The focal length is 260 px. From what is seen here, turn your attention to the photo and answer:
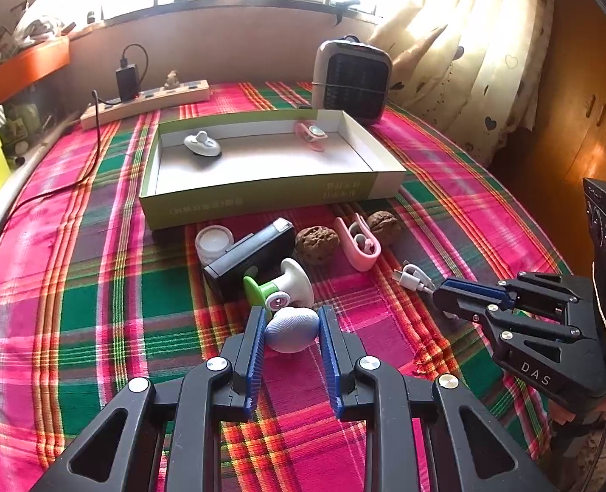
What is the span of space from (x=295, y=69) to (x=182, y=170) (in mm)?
486

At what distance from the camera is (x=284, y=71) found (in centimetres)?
54.3

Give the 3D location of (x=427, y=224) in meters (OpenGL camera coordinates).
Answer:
(0.126, 0.021, -0.242)

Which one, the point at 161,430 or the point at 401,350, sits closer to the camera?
the point at 161,430

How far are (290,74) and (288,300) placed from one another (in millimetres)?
623

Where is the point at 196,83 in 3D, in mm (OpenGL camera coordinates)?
(-199, 310, -398)

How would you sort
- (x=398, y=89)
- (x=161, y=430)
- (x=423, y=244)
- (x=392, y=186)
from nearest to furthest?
1. (x=161, y=430)
2. (x=423, y=244)
3. (x=392, y=186)
4. (x=398, y=89)

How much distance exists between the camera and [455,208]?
27.1 centimetres

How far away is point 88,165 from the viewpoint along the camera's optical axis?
0.789 ft

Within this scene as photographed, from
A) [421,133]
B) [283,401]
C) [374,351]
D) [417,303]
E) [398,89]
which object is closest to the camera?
[283,401]

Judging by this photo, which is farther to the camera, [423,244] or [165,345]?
[423,244]

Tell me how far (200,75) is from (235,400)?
654 mm

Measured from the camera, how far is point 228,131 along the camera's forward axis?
0.939 ft

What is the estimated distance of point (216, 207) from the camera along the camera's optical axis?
19.4 cm

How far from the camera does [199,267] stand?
17.4 centimetres

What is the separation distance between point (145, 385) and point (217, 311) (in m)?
0.097

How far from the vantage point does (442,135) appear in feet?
1.468

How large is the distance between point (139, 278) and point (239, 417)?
0.141 metres

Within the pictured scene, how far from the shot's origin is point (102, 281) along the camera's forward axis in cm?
15.2

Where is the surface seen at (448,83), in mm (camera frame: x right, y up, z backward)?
(459, 502, -602)

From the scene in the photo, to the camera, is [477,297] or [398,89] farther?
[398,89]

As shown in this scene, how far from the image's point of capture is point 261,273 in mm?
166

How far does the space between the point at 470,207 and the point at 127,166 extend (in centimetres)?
42.0
